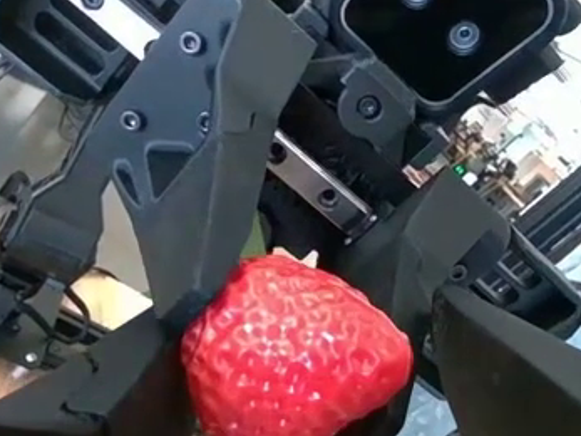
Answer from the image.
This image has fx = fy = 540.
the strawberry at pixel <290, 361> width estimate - 3.2cm
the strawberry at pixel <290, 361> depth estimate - 7.5cm
